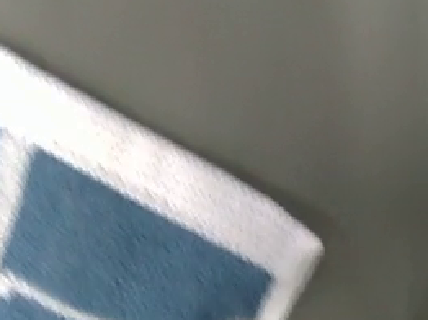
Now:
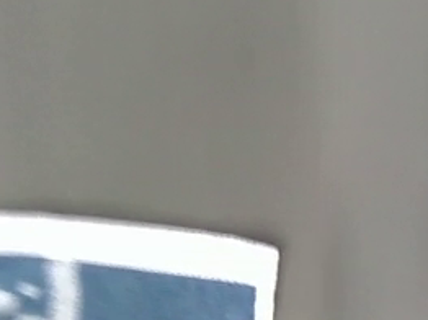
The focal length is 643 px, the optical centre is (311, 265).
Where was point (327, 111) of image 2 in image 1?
out of view
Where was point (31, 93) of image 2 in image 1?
out of view
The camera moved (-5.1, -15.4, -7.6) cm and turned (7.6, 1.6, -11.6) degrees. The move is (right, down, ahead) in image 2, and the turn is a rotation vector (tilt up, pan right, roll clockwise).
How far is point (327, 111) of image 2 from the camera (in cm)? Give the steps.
Match in image 1: out of view, so can't triangulate
Depth by eye ≈ 20.4 cm
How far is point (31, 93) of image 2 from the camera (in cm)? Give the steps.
Match in image 1: out of view, so can't triangulate
Depth by eye ≈ 21.7 cm
